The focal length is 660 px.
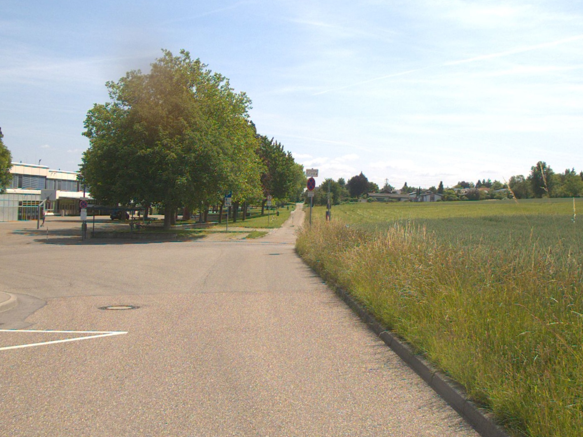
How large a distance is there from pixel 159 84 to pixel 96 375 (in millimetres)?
60309

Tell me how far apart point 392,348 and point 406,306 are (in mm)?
645

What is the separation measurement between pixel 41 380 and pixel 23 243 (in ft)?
149

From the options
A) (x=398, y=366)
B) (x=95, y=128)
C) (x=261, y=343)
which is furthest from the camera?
(x=95, y=128)

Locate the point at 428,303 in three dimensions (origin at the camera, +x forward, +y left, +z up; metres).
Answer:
(7.33, -1.50, -0.88)

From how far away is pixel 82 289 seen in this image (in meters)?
16.6

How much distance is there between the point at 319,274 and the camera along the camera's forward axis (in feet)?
61.3

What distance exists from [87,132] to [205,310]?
180ft

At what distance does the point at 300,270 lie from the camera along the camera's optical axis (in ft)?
67.2

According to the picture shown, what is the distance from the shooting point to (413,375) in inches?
273

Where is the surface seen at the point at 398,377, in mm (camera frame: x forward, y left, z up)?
(6745, -1083, -1535)

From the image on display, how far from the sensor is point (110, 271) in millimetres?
21981

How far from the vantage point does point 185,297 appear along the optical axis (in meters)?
14.0

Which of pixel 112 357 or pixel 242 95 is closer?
pixel 112 357

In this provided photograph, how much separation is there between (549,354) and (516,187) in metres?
1.23

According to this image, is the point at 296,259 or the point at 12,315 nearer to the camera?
the point at 12,315

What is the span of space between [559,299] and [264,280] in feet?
42.3

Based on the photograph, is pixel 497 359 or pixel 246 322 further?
pixel 246 322

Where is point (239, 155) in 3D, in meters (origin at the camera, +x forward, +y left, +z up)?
(65.51, 5.15, 5.91)

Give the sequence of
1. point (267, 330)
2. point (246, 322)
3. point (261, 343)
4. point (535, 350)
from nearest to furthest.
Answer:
point (535, 350), point (261, 343), point (267, 330), point (246, 322)

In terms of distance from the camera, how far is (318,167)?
1188 inches

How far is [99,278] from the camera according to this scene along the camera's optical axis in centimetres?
1972

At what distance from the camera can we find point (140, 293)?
1500cm
